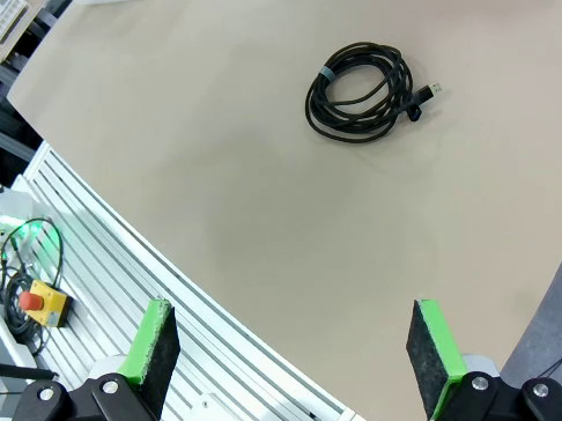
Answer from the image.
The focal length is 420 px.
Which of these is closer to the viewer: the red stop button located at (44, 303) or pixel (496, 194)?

pixel (496, 194)

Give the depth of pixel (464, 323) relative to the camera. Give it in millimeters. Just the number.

368

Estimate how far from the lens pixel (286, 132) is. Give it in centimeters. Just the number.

51.6

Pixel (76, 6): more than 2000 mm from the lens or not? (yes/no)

no

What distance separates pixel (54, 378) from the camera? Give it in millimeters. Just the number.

703

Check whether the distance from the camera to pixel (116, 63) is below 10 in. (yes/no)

no

